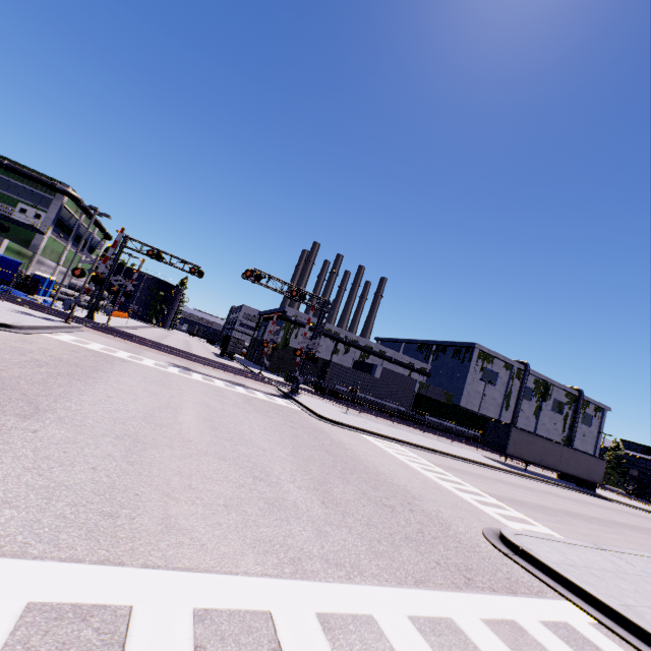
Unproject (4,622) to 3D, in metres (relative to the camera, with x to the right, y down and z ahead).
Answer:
(-2.53, 2.34, 2.57)

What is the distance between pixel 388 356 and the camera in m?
58.8

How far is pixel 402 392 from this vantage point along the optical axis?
132 feet

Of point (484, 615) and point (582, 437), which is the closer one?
point (484, 615)

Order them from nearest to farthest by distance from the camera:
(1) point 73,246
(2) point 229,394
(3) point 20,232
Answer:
(2) point 229,394 → (3) point 20,232 → (1) point 73,246

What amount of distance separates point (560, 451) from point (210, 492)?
39.0 meters

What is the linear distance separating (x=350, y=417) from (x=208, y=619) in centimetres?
2190

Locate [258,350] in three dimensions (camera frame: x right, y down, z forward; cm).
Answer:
(-1243, 465, 6072)

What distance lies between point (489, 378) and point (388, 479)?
175ft

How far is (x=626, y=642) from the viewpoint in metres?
5.64

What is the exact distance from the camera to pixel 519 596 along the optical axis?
19.6ft

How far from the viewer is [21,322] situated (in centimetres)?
1541

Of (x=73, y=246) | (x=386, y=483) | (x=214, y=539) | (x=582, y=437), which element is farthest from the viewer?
(x=582, y=437)

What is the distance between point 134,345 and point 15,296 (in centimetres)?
1258

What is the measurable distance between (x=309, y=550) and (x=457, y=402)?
5467cm

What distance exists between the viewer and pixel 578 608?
6.31 metres

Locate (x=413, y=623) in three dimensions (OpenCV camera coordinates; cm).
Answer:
(115, 387, 424)

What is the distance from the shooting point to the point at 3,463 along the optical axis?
15.1 ft

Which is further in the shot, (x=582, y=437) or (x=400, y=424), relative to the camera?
(x=582, y=437)

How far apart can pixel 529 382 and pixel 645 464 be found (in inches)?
1166

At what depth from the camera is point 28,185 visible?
41.9 m

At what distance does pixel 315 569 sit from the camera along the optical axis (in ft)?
15.3

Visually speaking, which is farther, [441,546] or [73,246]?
[73,246]
